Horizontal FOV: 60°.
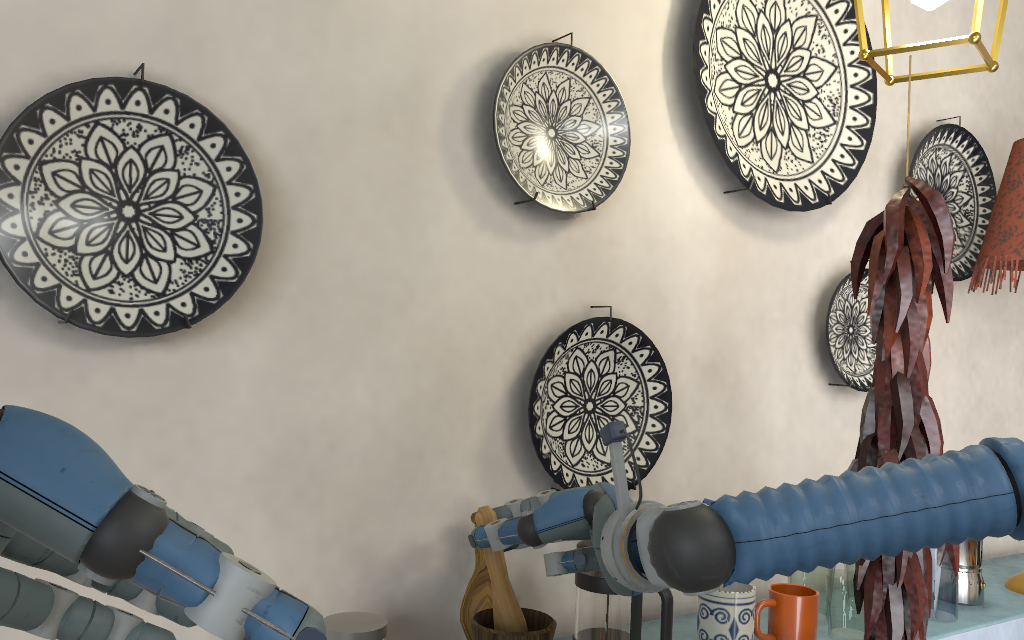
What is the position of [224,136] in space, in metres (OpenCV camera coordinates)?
(-0.327, -0.209, 1.016)

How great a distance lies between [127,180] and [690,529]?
70.5cm

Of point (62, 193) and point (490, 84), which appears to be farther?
point (490, 84)

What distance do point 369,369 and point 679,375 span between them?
1.798 feet

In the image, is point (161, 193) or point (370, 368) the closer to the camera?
point (161, 193)

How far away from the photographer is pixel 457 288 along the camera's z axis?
48.39 inches

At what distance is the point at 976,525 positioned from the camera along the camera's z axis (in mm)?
781

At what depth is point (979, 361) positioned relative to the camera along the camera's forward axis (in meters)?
1.94

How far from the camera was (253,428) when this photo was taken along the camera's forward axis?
42.33 inches

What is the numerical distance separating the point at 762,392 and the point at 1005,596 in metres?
0.61

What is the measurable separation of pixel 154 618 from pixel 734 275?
1.03 m

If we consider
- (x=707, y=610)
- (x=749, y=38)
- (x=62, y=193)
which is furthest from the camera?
(x=749, y=38)

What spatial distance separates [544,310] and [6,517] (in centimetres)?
97.3

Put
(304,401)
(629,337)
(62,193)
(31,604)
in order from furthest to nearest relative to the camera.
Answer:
1. (629,337)
2. (304,401)
3. (62,193)
4. (31,604)

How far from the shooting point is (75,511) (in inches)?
14.83

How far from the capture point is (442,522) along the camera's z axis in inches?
47.92

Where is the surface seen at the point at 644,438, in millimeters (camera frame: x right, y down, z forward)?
(205, 183, 1381)

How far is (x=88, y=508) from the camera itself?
37.9 centimetres

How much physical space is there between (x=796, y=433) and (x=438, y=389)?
2.436 ft

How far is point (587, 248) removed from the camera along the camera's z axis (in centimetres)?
135.3

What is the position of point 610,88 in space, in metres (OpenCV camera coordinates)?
(0.147, -0.345, 1.329)

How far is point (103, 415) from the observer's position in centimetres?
98.4

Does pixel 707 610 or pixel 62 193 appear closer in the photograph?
pixel 62 193
